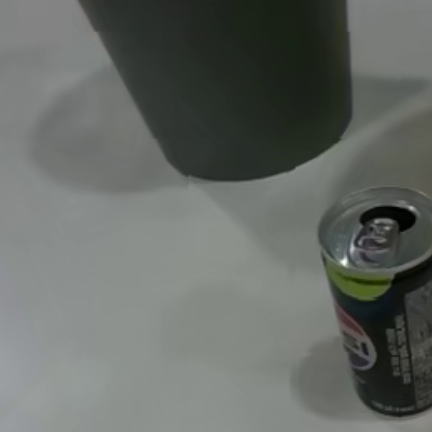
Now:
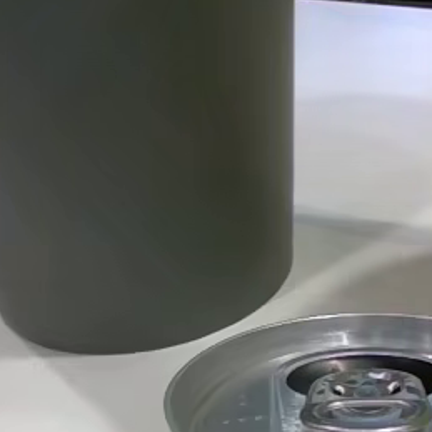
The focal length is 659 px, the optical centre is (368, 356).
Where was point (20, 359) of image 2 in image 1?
[184, 186]
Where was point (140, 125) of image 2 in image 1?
[249, 35]
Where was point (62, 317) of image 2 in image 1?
[207, 158]
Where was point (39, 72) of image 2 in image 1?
[191, 11]
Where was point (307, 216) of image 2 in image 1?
[362, 77]
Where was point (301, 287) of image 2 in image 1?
[358, 132]
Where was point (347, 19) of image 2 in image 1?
out of view
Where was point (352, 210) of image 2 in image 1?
[399, 71]
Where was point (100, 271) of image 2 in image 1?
[229, 127]
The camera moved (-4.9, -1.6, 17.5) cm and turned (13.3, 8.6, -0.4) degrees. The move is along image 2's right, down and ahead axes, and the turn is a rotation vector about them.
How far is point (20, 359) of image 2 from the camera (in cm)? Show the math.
Match in image 1: (184, 186)
Lens distortion: small
With the camera's turn undone = (184, 186) rotated by (-13.3, -8.6, 0.4) degrees = (80, 336)
Disparity in x = 80 - 20 = 60 px
Pixels from centre = 80 - 368 = -288 px
Depth = (focal length * move right - pixels from centre * move ahead) / disparity = (659 * (-4.9) - (-288) * 17.5) / 60 = (-3229.1 - (-5040)) / 60 = 1810.9 / 60 = 30.2 cm
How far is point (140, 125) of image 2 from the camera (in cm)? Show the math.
Match in image 1: (249, 35)
Lens distortion: small
With the camera's turn undone = (249, 35) rotated by (-13.3, -8.6, 0.4) degrees = (159, 199)
Disparity in y = 199 - 125 = 74 px
Pixels from centre = 199 - 356 = -157 px
Depth = (focal length * move down - pixels from centre * move ahead) / disparity = (659 * (-1.6) - (-157) * 17.5) / 74 = (-1054.4 - (-2747.5)) / 74 = 1693.1 / 74 = 22.9 cm
